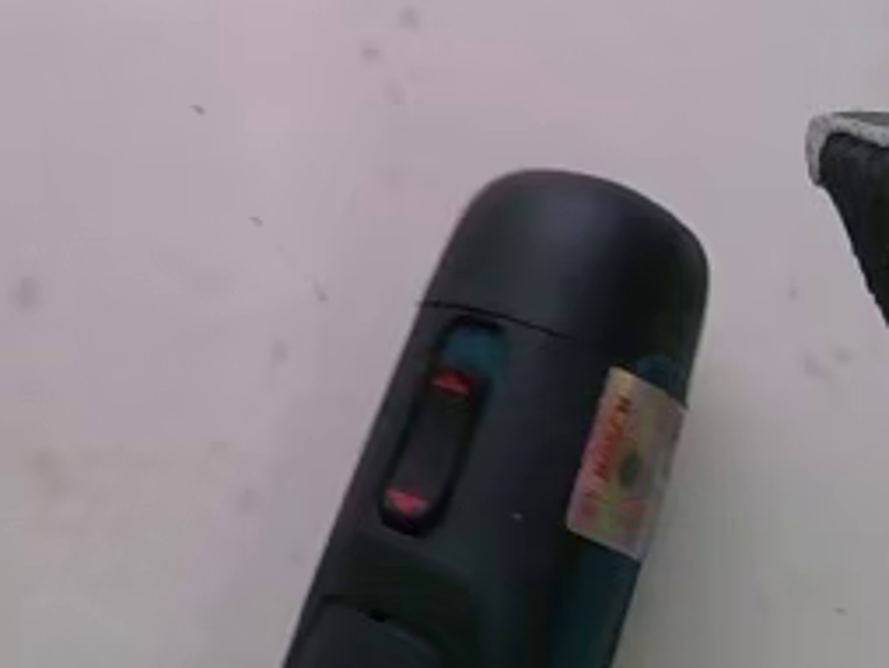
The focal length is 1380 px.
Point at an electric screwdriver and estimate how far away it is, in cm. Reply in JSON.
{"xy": [474, 603], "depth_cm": 14.3}
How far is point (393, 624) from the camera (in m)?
0.144
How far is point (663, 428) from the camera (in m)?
0.156
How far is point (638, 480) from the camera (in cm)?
15.3
